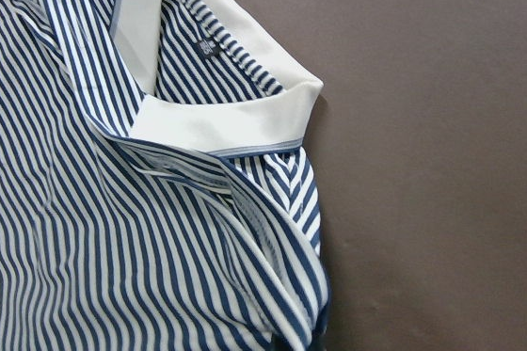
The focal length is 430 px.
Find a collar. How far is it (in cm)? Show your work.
Pixel: (265, 124)
Endpoints: (131, 136), (251, 16)
Size in the image = √((251 - 131)² + (136 - 16)²) = 170 px
Physical size ≈ 11.2 cm
Distance from the camera = focal length × physical size / size in the image = 430 × 11.2 / 170 = 28.3 cm
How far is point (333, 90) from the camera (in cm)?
27.7
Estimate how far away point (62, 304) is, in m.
0.26
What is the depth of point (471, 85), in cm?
26.0
